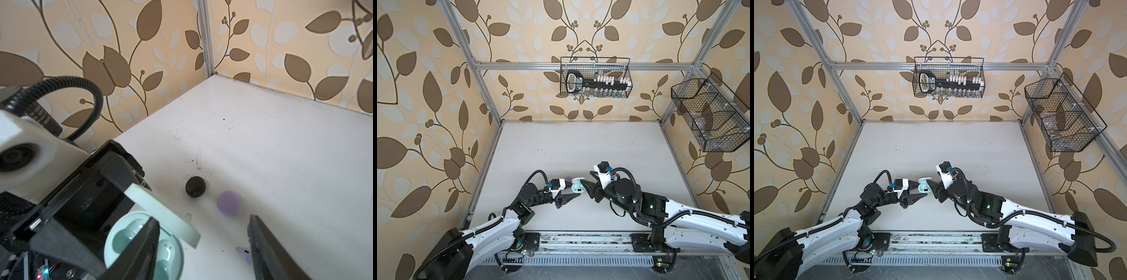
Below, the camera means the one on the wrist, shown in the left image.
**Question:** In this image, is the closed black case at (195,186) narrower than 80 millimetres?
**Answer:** Yes.

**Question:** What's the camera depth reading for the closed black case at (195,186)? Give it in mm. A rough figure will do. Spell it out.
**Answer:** Three hundred seventy-two millimetres.

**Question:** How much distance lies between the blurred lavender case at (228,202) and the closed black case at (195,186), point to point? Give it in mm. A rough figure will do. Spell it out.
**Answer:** Eighty-four millimetres.

